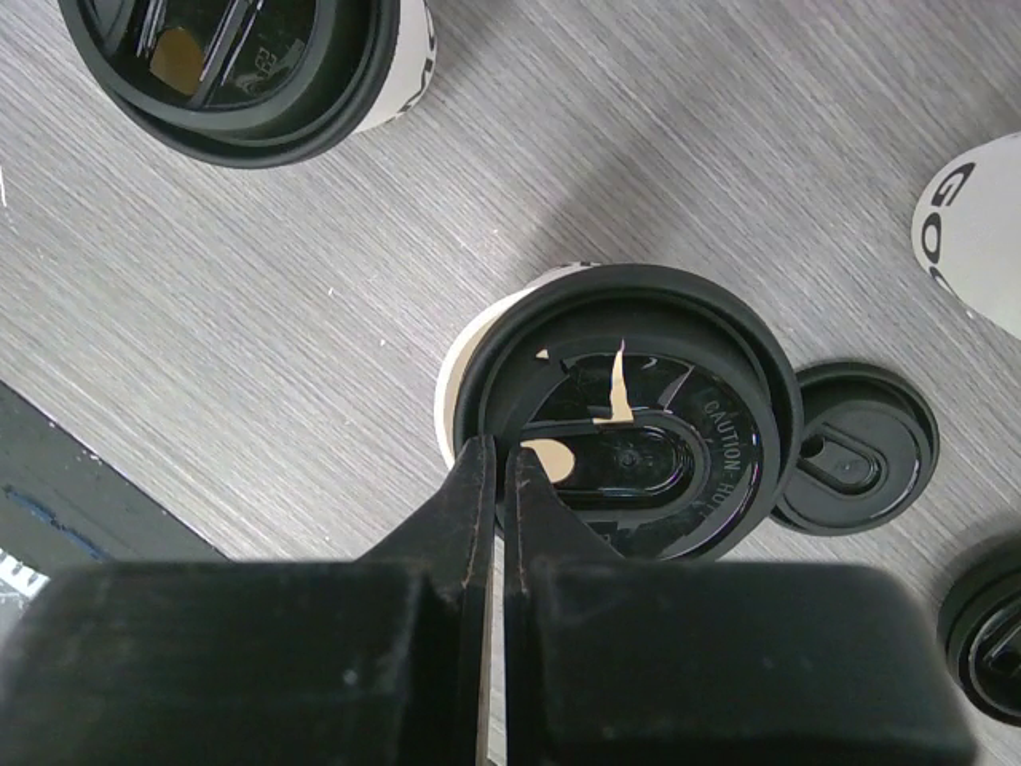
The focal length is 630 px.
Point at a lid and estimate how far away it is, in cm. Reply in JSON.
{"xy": [870, 442], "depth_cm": 27.8}
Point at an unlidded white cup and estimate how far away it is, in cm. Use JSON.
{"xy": [965, 227], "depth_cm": 21.3}
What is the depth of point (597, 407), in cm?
14.4
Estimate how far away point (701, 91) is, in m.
0.252
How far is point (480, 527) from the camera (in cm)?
9.2
